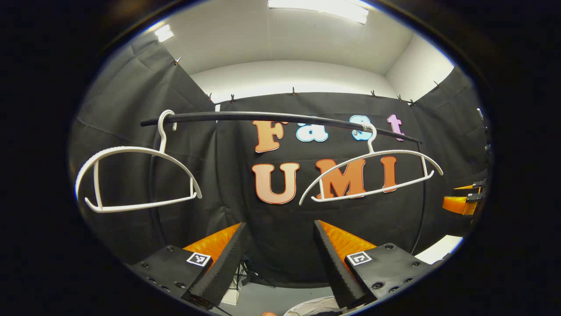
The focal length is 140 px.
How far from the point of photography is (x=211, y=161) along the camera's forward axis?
95.7 centimetres

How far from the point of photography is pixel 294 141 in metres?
0.970

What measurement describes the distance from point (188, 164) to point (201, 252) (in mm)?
775

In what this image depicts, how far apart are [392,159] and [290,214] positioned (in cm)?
84.1

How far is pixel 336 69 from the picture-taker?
171.9cm

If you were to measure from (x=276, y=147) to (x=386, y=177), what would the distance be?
2.668 feet

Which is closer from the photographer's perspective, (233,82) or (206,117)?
(206,117)

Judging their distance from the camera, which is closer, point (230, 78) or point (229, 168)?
point (229, 168)

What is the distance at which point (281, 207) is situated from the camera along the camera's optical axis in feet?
2.969

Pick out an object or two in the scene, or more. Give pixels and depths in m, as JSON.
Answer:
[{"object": "dark rail", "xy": [280, 117], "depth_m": 0.268}]

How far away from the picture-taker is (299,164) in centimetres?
92.2

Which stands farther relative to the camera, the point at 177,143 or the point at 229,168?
the point at 229,168

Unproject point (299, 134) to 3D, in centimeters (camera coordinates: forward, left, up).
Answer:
(98.2, -13.8, 20.9)

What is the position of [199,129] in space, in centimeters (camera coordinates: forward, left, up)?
(86.9, 58.1, 25.3)

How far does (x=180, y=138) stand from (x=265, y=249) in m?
1.053

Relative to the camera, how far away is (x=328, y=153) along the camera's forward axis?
35.55 inches

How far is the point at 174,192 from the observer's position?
1.781 ft

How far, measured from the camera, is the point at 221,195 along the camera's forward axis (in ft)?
3.123
